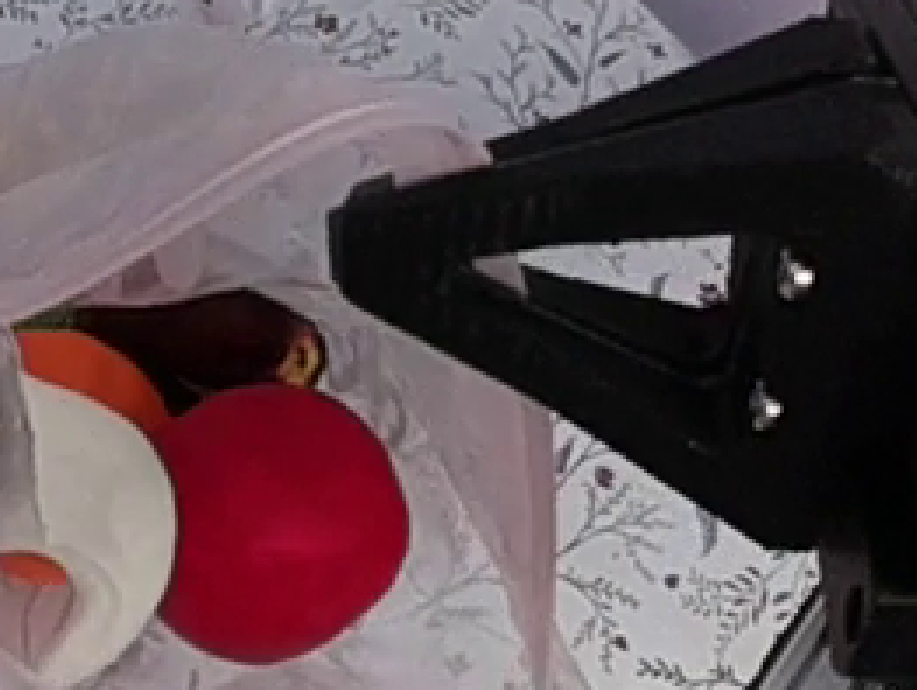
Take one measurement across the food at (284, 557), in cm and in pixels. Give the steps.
True size ≈ 7.0 cm
Opposite edges: (277, 385), (289, 655)
Size in pixels = √((289 − 277)² + (655 − 385)²) = 270 px
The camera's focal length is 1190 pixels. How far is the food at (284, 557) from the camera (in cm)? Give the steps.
Depth = focal length × true size / size in pixels = 1190 × 7.0 / 270 = 30.9 cm
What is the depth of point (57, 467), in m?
0.255
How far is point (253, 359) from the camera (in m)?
0.335
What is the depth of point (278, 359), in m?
0.338
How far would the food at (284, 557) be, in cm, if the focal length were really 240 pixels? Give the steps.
Depth = focal length × true size / size in pixels = 240 × 7.0 / 270 = 6.2 cm
